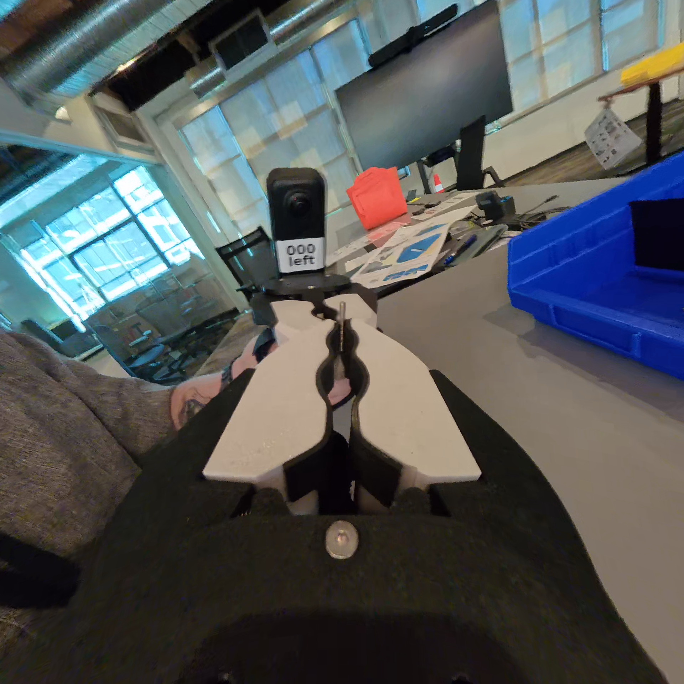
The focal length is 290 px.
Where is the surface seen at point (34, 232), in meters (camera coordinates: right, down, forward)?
(-4.259, -1.517, 3.973)

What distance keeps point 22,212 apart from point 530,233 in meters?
5.76

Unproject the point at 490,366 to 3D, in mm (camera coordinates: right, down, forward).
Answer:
(162, 26, 313)

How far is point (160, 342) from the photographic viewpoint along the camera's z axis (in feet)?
12.69

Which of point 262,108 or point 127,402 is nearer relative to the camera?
point 127,402

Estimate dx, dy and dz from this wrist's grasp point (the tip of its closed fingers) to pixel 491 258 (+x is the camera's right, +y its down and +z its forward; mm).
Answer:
(286, -152, 403)

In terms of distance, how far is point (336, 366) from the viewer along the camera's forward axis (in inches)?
5.46

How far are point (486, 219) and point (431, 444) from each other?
0.99 metres

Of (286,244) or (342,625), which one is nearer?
(342,625)

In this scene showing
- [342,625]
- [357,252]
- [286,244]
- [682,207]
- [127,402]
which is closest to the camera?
[342,625]

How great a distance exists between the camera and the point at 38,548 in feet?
0.75

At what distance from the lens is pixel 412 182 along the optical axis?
458.6cm

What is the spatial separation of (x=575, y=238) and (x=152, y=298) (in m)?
5.17

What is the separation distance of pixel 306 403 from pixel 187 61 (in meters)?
5.22

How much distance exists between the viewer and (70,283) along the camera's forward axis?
13.871ft

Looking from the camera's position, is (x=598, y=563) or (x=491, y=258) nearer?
(x=598, y=563)

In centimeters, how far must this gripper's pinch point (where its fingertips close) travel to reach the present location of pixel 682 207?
36.4

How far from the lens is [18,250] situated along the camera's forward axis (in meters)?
3.88

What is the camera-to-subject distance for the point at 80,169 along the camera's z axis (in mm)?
3566

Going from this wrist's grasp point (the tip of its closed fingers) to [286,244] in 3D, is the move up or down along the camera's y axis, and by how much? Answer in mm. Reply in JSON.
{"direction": "up", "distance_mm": 72}

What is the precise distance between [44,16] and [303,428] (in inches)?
178.91

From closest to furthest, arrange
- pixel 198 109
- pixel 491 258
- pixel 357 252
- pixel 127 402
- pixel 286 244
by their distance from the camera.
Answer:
pixel 286 244 → pixel 127 402 → pixel 491 258 → pixel 357 252 → pixel 198 109

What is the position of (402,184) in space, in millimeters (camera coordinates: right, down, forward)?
(962, -2533, 4601)

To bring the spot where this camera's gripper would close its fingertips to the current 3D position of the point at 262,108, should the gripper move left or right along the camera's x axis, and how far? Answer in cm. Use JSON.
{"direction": "left", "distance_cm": 116.8}

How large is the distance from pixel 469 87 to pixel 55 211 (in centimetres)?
548.9

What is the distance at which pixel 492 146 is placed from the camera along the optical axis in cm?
440.9

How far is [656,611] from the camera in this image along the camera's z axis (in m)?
0.13
